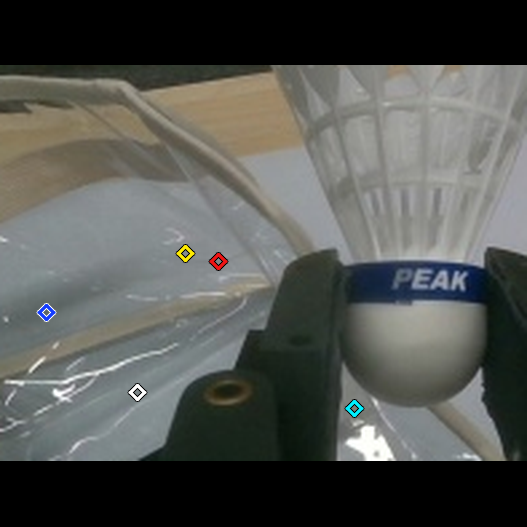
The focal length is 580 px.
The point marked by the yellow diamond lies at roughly 0.387 m from the camera.
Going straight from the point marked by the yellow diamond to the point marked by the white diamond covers 0.093 m.
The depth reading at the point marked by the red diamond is 0.384 m.
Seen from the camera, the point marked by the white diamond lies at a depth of 0.344 m.
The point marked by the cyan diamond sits 0.339 m from the camera.
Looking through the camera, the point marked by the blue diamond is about 0.365 m away.
